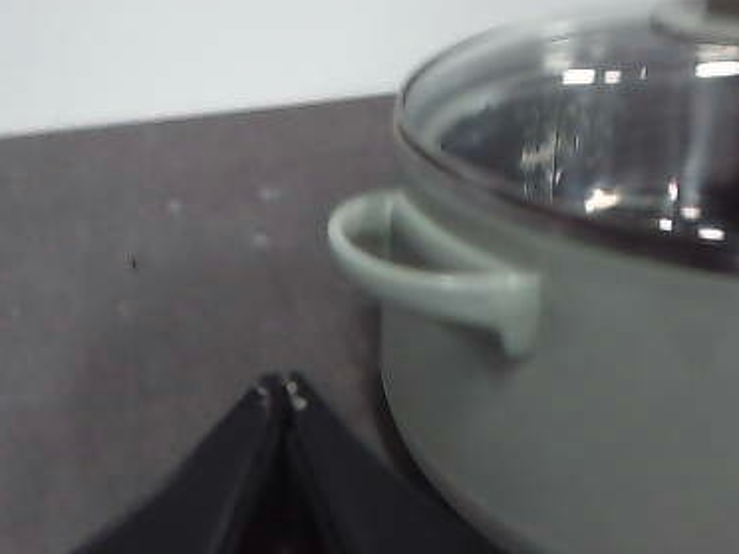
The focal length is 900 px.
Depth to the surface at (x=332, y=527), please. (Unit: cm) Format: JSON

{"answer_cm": 8.9}

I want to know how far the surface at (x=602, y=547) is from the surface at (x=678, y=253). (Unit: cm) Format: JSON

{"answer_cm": 9.4}

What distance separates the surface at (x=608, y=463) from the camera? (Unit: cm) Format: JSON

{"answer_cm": 25.4}

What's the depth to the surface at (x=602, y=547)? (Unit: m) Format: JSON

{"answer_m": 0.268}

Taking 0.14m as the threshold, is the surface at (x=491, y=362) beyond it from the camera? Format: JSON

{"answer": true}

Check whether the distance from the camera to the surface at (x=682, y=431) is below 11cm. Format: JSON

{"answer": false}

